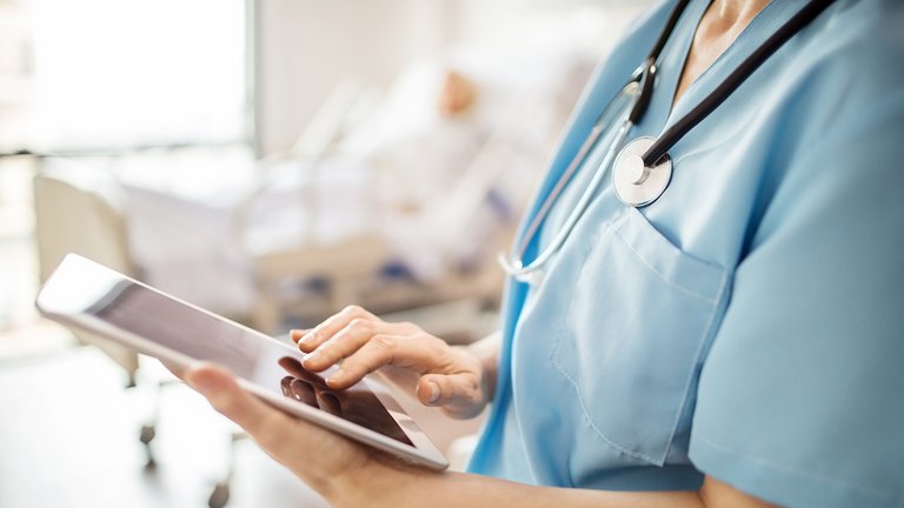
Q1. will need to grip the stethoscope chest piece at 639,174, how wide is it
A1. approx. 41 millimeters

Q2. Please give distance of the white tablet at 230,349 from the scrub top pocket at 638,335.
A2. approx. 229 millimeters

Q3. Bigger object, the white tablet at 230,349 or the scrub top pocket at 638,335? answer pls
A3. the white tablet

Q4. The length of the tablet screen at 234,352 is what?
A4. approx. 197 millimeters

